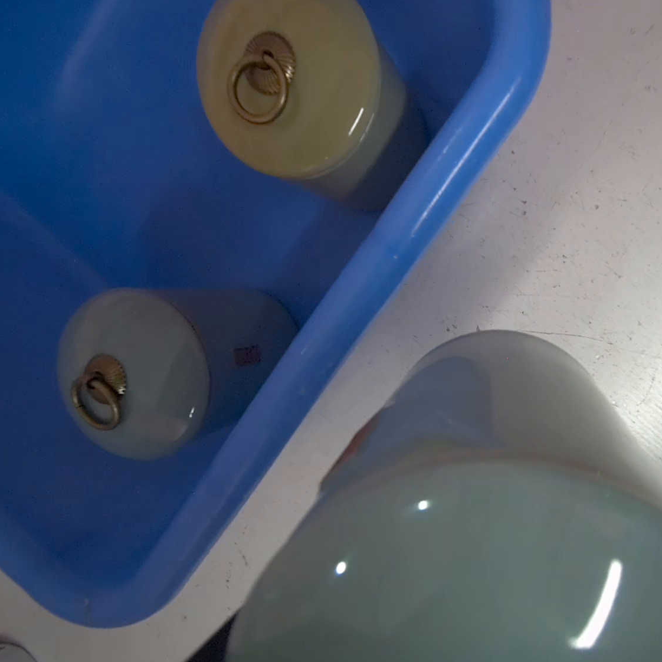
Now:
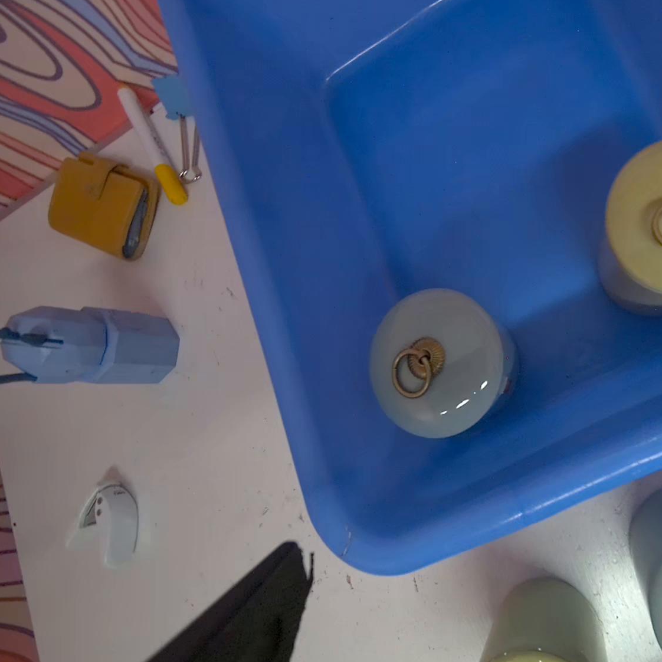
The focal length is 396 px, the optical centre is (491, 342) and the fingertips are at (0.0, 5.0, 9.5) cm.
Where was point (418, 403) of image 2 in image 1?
[120, 430]
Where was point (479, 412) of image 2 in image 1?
[190, 408]
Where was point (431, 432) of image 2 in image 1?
[150, 451]
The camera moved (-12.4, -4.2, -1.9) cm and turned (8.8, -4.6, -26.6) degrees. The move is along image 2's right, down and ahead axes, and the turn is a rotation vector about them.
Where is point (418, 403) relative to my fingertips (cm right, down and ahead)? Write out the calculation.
Same point in image 1: (120, 430)
Lens distortion: small
Without the rotation = (120, 430) rotated by (-8.8, 4.6, 26.6) degrees = (158, 323)
Disparity in x = 158 - 418 = -260 px
Pixels from centre = 158 - 491 = -333 px
Depth = (focal length * move right - pixels from centre * move ahead) / disparity = (396 * (-12.4) - (-333) * (-1.9)) / (-260) = (-4910.4 - 632.7) / (-260) = -5543.1 / (-260) = 21.3 cm
Right of the camera: about -3.9 cm
Down from the camera: about 3.1 cm
Offset = (right, down, depth) - fingertips = (-3.9, 3.1, 21.3) - (0.0, 5.0, 9.5) = (-3.9, -1.9, 11.8) cm
Would closing now pinch that exact spot? no
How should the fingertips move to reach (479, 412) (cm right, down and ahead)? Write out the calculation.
Same point in image 1: (190, 408)
Lens distortion: small
Without the rotation = (190, 408) rotated by (-8.8, 4.6, 26.6) degrees = (223, 334)
Disparity in x = 223 - 479 = -256 px
Pixels from centre = 223 - 491 = -268 px
Depth = (focal length * move right - pixels from centre * move ahead) / disparity = (396 * (-12.4) - (-268) * (-1.9)) / (-256) = (-4910.4 - 509.2) / (-256) = -5419.6 / (-256) = 21.2 cm
Right of the camera: about -0.6 cm
Down from the camera: about 3.5 cm
Offset = (right, down, depth) - fingertips = (-0.6, 3.5, 21.2) - (0.0, 5.0, 9.5) = (-0.6, -1.5, 11.7) cm
Would closing now pinch that exact spot? no
